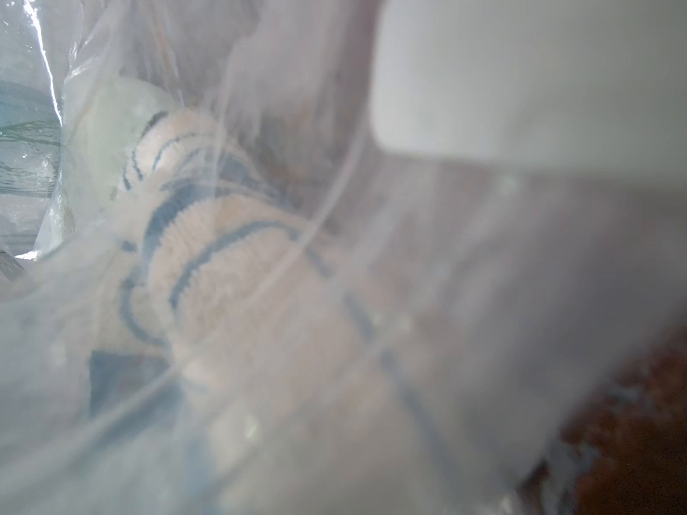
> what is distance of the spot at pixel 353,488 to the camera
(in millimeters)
Approximately 79 millimeters.
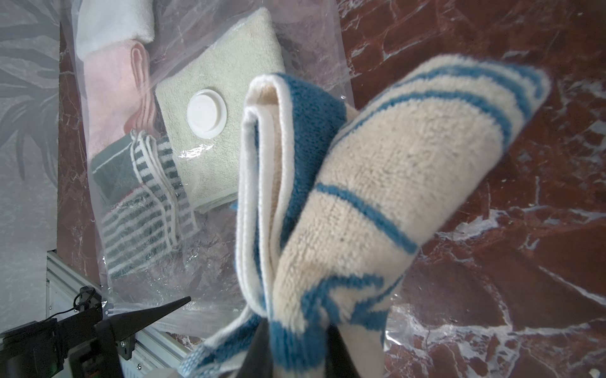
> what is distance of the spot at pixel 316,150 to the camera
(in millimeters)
Approximately 83 millimeters.
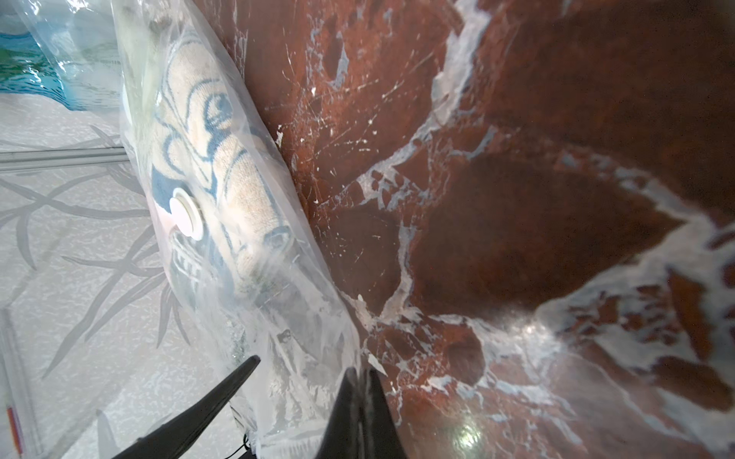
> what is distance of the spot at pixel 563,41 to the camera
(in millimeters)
Approximately 71 millimeters.
